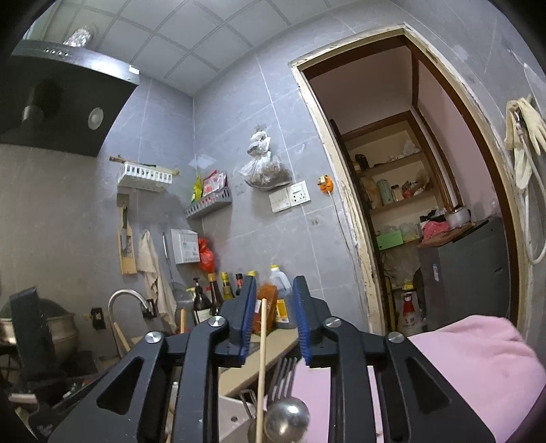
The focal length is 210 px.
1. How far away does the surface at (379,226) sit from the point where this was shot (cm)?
Around 181.6 centimetres.
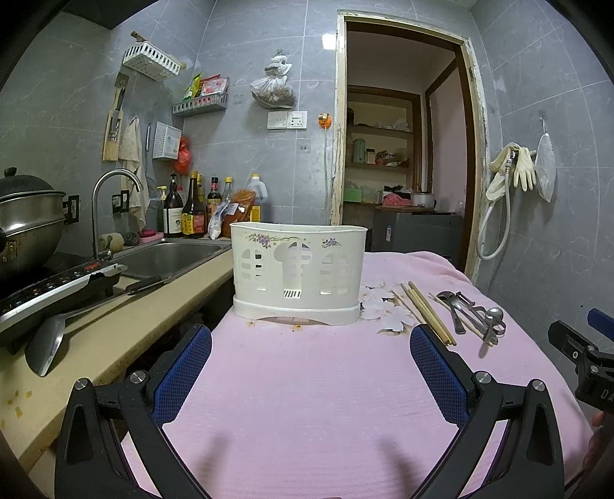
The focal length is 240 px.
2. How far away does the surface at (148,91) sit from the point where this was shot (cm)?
Around 61.0 centimetres.
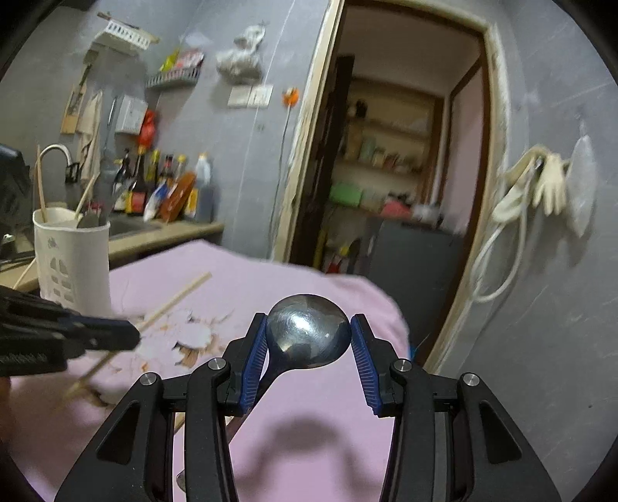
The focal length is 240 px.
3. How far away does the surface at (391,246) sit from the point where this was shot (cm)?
Around 107.9 centimetres.
